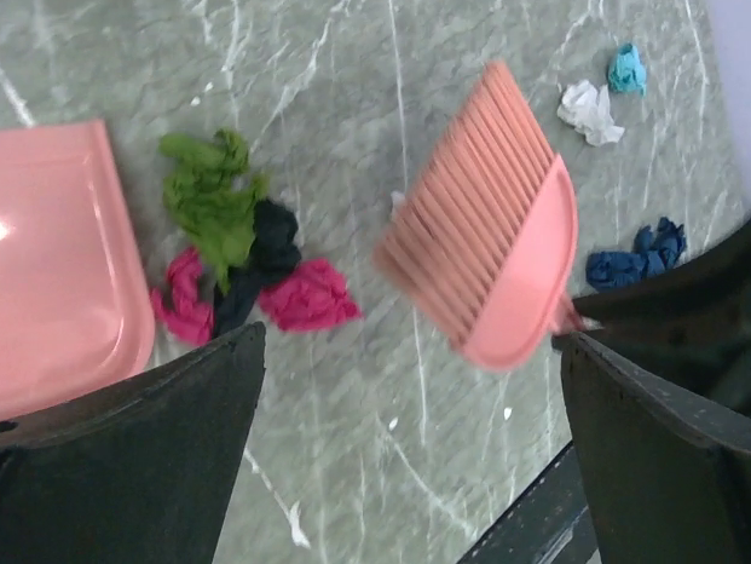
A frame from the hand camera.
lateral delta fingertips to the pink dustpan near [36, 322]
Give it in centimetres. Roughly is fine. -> I'd say 17 centimetres left.
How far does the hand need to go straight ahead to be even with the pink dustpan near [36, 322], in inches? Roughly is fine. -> Close to 2 inches.
